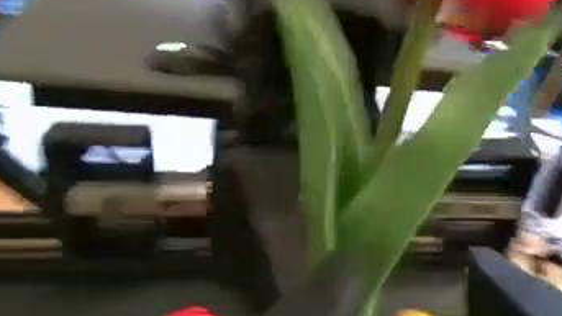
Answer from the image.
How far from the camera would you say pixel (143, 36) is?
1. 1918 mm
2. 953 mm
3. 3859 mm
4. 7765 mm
2.
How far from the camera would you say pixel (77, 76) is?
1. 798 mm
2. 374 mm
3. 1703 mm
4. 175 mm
1.
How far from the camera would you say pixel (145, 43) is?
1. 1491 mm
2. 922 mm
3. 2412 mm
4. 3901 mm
2.
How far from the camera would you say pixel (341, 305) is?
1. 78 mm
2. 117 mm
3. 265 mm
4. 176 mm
1.
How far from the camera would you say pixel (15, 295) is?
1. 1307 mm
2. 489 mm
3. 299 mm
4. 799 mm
2.
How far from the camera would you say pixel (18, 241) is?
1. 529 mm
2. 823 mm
1.
